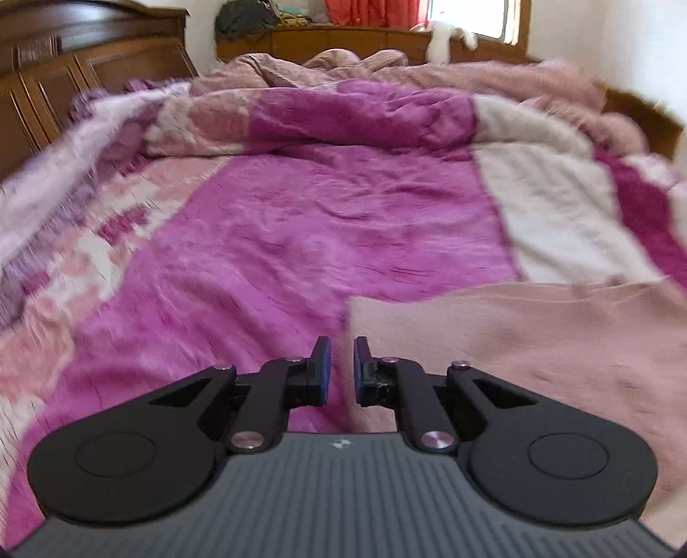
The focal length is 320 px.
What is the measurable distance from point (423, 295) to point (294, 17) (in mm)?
2297

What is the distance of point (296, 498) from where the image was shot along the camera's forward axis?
44mm

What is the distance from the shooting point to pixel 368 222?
0.351m

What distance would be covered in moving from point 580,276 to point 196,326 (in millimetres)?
377

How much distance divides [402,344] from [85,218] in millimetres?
458

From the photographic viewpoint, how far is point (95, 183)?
403mm

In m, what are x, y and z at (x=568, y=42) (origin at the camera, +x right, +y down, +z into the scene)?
(1.837, -1.864, 1.626)

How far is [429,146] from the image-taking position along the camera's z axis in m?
0.502

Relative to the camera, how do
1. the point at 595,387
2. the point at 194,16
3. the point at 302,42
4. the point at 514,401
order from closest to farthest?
the point at 514,401 < the point at 595,387 < the point at 194,16 < the point at 302,42

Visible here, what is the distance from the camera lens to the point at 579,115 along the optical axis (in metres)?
0.516

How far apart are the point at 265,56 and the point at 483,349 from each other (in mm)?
803

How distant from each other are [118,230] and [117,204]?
0.269 feet

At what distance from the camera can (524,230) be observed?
0.342 metres

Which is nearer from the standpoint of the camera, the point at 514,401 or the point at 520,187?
the point at 514,401

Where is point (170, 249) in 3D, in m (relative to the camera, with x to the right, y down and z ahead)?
(-0.184, -0.021, 0.304)

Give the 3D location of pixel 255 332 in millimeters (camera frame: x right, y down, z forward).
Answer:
(-63, 44, 218)

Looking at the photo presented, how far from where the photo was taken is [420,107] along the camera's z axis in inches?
19.41

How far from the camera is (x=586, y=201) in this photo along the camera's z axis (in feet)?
1.336

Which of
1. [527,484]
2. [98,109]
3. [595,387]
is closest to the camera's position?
[527,484]

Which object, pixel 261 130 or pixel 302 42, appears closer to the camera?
pixel 261 130

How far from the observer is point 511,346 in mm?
217

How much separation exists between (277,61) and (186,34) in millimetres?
1312

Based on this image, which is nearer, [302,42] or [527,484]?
[527,484]
